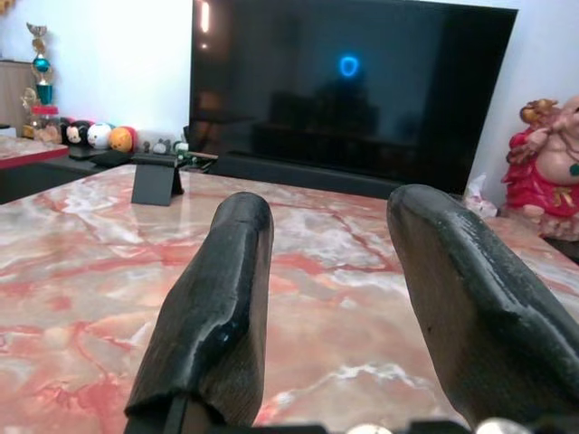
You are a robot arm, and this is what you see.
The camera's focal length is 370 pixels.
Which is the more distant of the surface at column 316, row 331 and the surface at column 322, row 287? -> surface at column 322, row 287
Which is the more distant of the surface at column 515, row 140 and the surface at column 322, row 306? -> surface at column 515, row 140
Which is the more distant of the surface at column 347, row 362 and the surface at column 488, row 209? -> surface at column 488, row 209
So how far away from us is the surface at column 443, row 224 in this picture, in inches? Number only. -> 3
